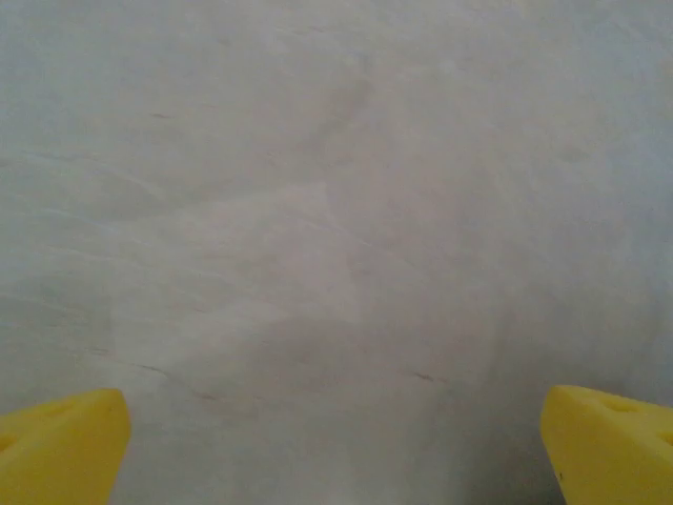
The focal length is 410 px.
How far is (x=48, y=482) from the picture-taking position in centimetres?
6.9

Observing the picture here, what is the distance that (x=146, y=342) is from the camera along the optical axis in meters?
0.12

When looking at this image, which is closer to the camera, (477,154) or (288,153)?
(288,153)

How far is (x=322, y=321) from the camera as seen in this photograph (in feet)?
0.49

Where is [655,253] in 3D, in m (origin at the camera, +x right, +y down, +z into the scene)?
(0.261, -0.001, 0.328)

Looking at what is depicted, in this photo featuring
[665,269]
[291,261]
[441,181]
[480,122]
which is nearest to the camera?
[291,261]

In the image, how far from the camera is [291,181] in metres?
0.15

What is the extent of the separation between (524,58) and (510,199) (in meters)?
0.10

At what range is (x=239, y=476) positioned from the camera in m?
0.12

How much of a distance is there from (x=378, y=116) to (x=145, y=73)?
0.09 m

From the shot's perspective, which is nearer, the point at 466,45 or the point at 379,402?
the point at 379,402

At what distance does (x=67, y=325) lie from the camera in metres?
0.11

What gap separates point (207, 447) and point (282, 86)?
0.12 meters

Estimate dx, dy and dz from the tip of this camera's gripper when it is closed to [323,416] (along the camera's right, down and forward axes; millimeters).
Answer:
(-3, 22, 51)

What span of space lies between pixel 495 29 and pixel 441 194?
0.12 metres

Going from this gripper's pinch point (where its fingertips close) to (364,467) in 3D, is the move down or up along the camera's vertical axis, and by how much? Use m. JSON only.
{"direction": "down", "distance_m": 0.043}

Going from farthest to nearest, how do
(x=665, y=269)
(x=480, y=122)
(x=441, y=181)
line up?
(x=665, y=269) → (x=480, y=122) → (x=441, y=181)

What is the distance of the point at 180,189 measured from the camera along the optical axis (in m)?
0.13

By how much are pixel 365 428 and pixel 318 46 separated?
14.9 centimetres

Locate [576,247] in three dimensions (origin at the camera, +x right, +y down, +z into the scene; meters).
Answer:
(0.155, -0.004, 0.257)

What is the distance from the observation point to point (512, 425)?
20.1cm

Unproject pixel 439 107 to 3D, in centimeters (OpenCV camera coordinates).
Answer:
(5.3, -7.1, 20.1)

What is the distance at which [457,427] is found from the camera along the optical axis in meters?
0.18

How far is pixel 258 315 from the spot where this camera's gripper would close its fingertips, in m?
0.05

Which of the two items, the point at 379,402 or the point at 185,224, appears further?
the point at 379,402

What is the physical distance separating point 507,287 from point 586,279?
0.09 meters

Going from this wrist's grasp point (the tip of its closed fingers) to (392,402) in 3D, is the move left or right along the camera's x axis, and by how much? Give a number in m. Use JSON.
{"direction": "right", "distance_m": 0.024}
